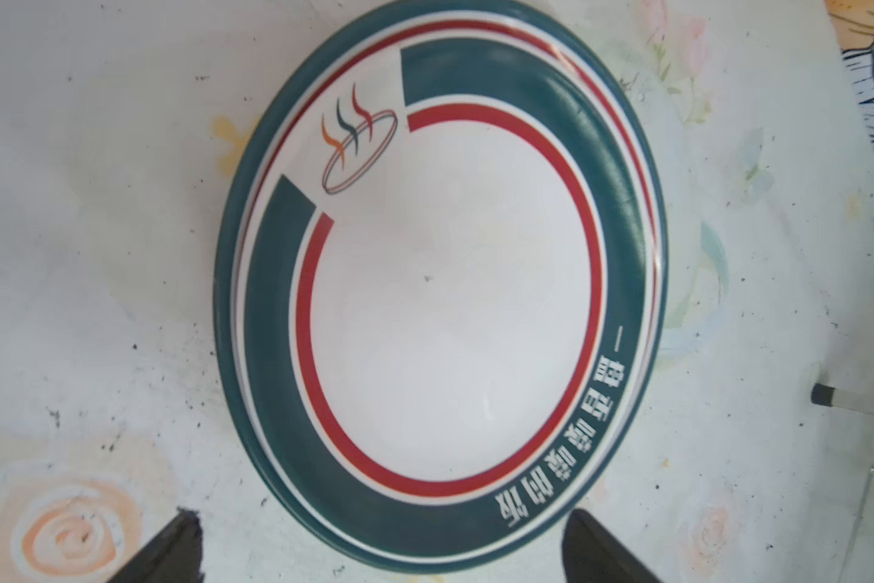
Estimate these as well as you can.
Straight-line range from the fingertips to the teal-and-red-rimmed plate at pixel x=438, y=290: 10 cm.
